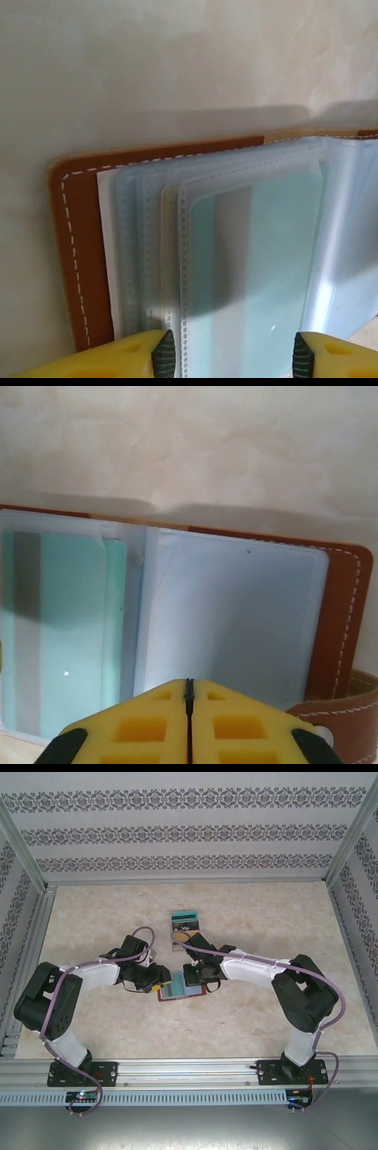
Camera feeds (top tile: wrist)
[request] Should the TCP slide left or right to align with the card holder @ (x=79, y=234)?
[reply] left
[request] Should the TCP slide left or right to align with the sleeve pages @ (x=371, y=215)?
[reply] right
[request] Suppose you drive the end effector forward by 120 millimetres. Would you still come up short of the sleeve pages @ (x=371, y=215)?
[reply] nope
